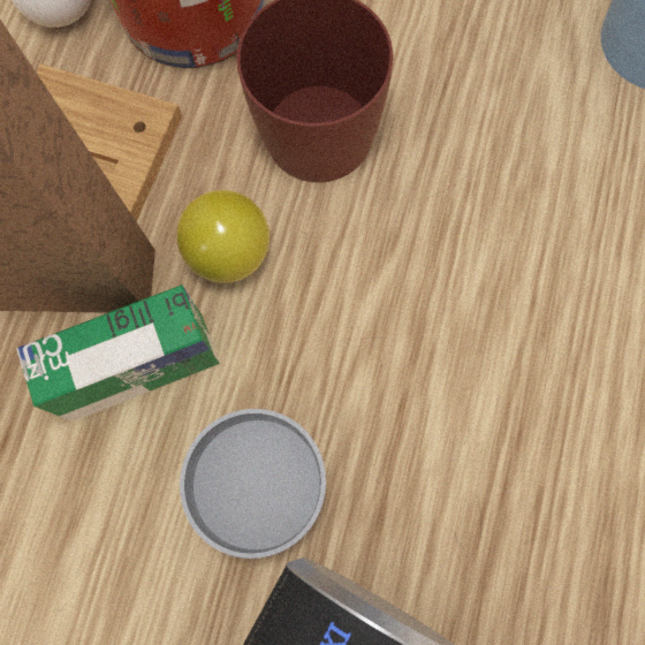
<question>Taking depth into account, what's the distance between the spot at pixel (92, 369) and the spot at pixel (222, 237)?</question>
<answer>Approximately 73 millimeters.</answer>
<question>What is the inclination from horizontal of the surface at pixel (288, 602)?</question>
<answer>Approximately 54 degrees.</answer>
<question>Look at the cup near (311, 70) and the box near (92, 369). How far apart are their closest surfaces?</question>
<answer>Approximately 73 millimeters.</answer>
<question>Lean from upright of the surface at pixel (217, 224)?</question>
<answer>Approximately 83 degrees.</answer>
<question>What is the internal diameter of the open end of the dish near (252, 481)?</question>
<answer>Approximately 54 millimeters.</answer>
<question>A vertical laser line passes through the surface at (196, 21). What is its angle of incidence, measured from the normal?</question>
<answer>Approximately 90 degrees.</answer>
